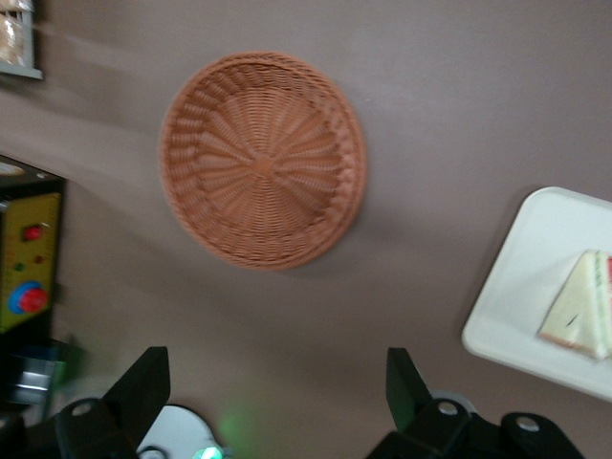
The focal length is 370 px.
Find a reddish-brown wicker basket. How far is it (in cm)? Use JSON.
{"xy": [264, 150], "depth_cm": 53.7}
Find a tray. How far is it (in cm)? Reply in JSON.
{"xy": [559, 222], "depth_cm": 50.1}
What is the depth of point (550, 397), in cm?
56.8
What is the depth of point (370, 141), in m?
0.52
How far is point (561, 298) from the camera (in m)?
0.52
